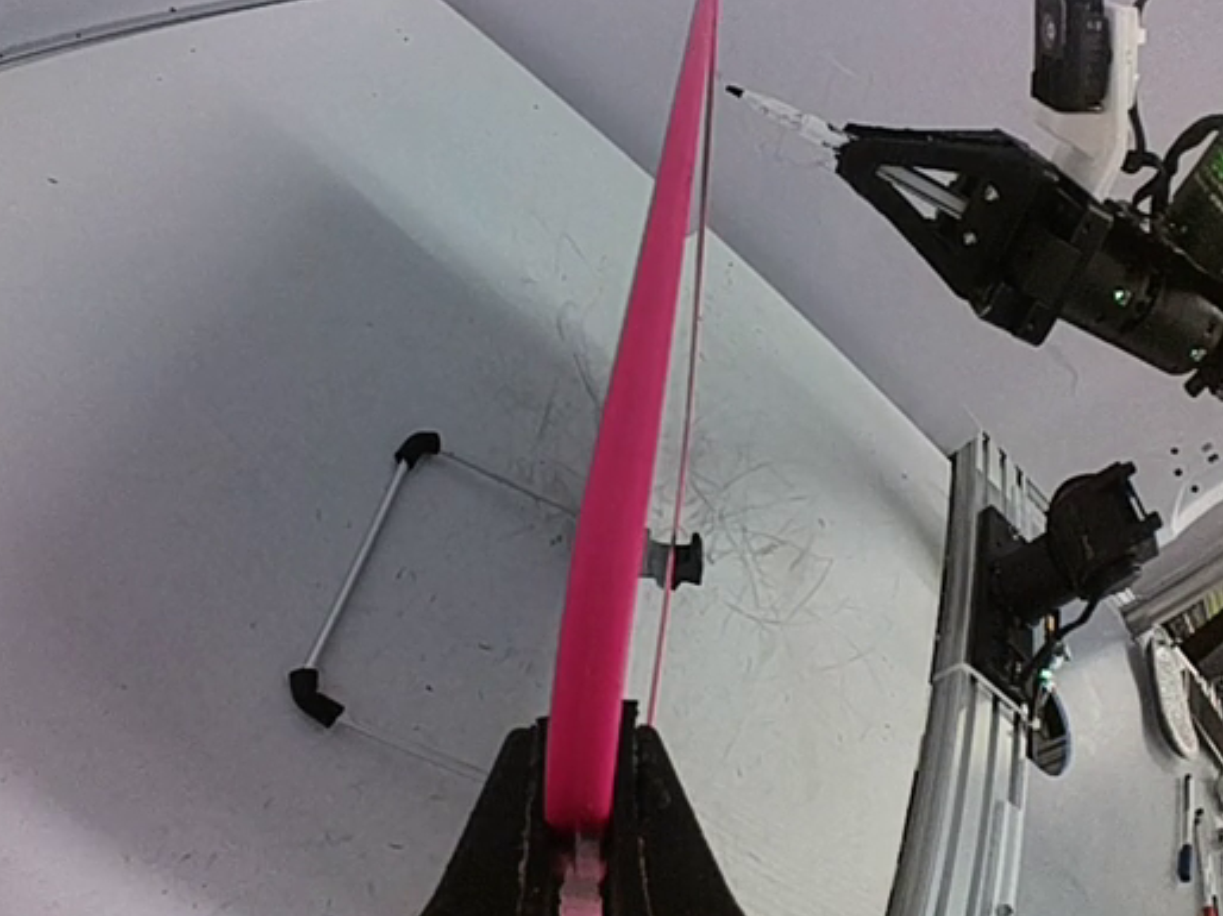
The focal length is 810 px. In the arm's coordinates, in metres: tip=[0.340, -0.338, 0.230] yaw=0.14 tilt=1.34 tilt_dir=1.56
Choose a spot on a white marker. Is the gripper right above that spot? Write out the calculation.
White marker: pixel (812, 129)
Spot straight below the gripper: (252, 899)
Offset right in the picture ≈ 0.100 m
Offset up in the picture ≈ 0.261 m
Picture right, in the arm's axes = (cos(yaw), sin(yaw)) = (cos(0.14), sin(0.14)) = (0.990, 0.140)
Picture up, in the arm's axes = (-sin(yaw), cos(yaw)) = (-0.140, 0.990)
Move = offset right × picture right + offset up × picture up = 0.100 × (0.990, 0.140) + 0.261 × (-0.140, 0.990) = (0.062, 0.272) m
Target = tip + move = (0.340, -0.338) + (0.062, 0.272) = (0.402, -0.066) m
Distance to move = √(0.062² + 0.272²) = 0.279 m
Lined up (within 0.02 m)? 0.279 ≥ 0.02, so no
